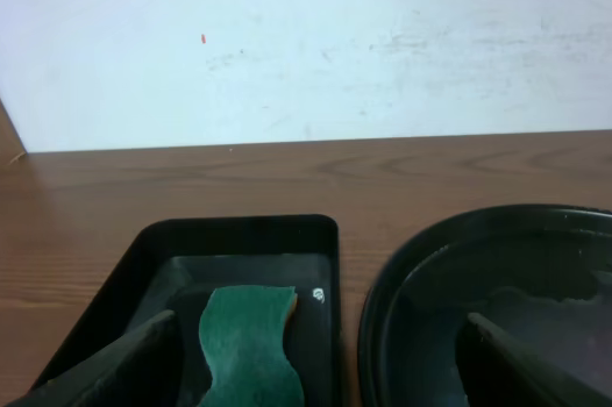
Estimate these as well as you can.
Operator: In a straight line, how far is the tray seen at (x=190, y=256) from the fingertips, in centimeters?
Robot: The gap is 31.8cm.
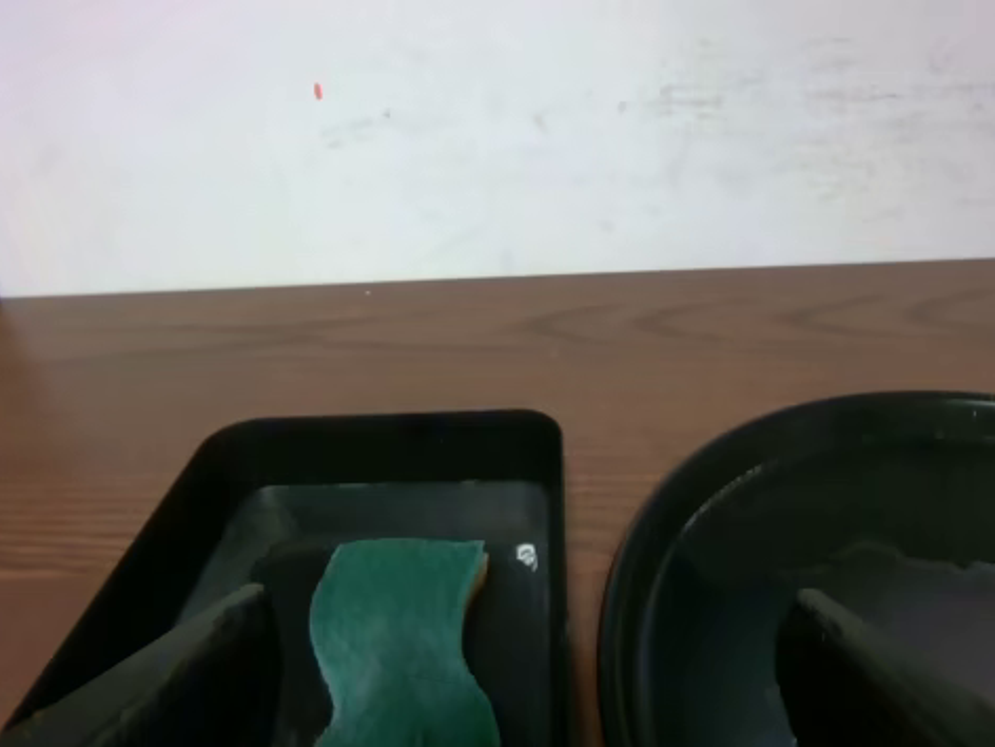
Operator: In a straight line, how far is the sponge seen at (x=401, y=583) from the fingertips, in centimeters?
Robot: The gap is 19.7cm.
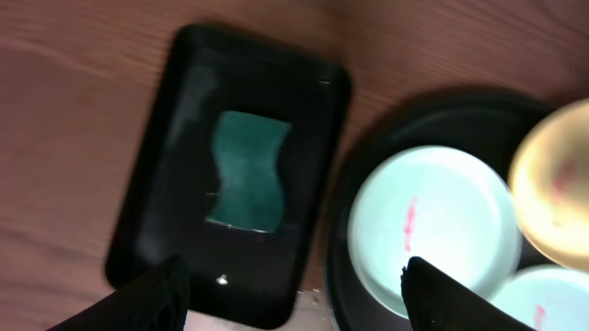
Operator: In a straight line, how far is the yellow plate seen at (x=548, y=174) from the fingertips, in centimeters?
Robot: The gap is 36.9cm.
